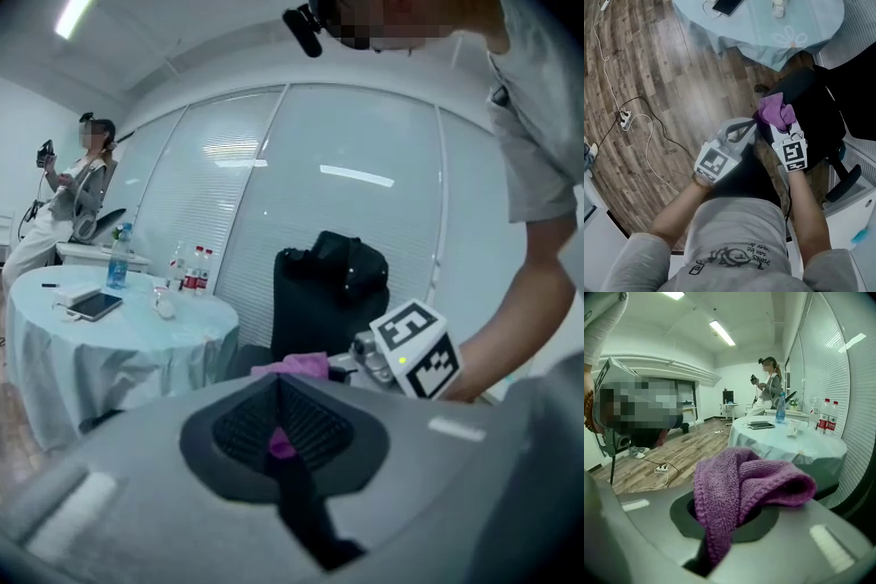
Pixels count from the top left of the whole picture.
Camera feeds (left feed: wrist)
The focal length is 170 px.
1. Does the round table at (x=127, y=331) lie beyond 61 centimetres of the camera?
No.
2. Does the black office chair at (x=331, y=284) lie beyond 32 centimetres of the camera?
Yes.
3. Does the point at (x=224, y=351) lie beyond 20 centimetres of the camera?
Yes.
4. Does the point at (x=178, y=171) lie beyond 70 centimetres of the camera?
Yes.
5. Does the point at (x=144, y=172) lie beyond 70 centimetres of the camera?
Yes.
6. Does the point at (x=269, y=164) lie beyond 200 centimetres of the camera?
No.
